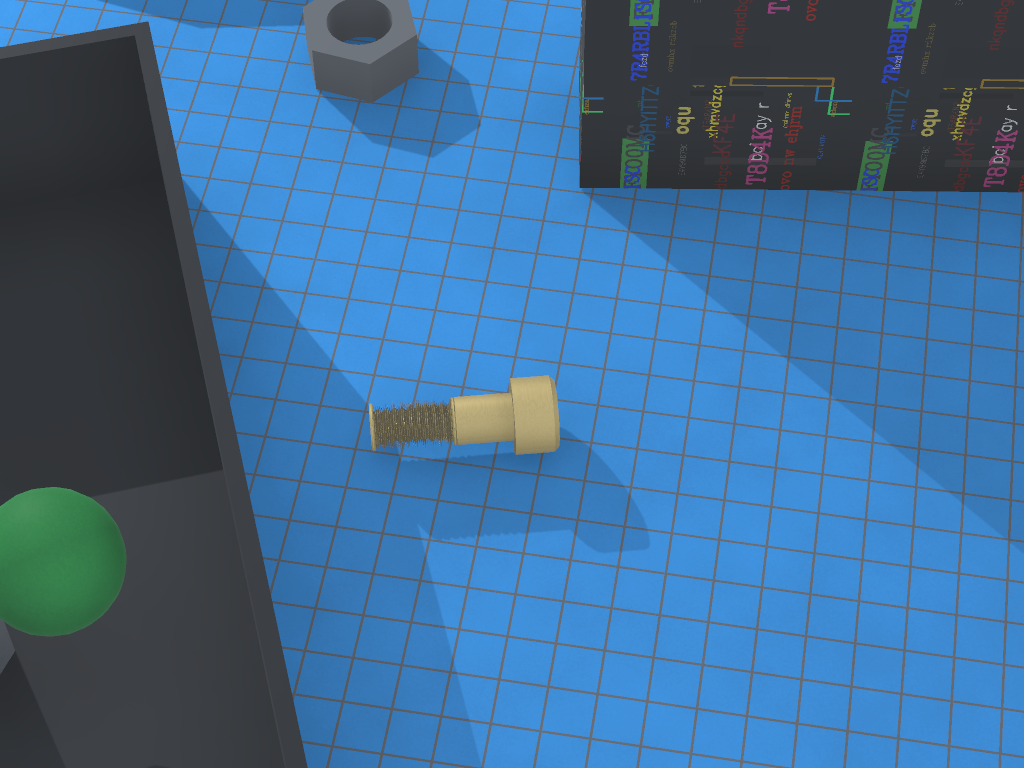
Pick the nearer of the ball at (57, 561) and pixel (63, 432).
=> the ball at (57, 561)
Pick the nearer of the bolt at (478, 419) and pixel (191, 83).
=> the bolt at (478, 419)
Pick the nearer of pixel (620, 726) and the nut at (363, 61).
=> pixel (620, 726)
